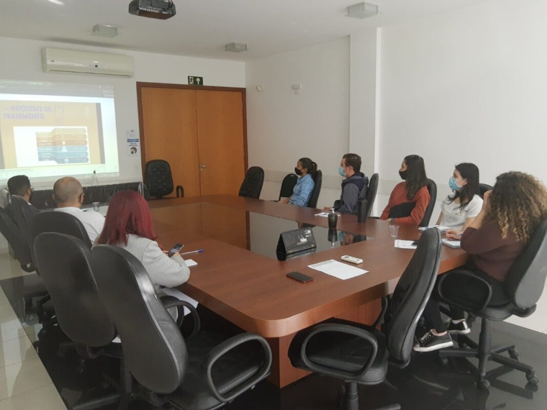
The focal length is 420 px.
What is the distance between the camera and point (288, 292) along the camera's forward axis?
6.09ft

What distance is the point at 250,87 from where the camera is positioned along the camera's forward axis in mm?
7262

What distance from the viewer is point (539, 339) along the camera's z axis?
283cm

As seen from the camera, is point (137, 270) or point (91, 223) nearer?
point (137, 270)

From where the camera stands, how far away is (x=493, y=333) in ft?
9.57

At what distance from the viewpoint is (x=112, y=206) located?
191 cm

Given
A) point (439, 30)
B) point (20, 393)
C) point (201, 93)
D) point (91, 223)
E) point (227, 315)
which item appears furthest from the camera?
point (201, 93)

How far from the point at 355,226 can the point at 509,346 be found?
1293 mm

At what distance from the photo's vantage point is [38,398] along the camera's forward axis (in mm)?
2307

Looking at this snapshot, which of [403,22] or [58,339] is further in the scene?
[403,22]

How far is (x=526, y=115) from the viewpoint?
3.94 meters

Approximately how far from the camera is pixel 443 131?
4.60 metres

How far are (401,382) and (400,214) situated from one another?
1613 millimetres

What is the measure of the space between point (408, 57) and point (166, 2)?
9.33ft

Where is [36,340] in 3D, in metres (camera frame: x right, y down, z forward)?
(-1.69, 0.97, 2.97)

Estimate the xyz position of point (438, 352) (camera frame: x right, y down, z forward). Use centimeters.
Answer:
(102, 91, 257)

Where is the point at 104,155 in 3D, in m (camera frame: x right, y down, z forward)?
(-2.45, -0.73, 6.05)

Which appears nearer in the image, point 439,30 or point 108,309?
point 108,309

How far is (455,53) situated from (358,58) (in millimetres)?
1264

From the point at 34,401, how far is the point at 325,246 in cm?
189

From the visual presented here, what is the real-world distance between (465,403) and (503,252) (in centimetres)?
81

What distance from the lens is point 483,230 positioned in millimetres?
2230

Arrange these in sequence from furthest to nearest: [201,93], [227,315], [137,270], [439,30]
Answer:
[201,93] > [439,30] > [227,315] > [137,270]
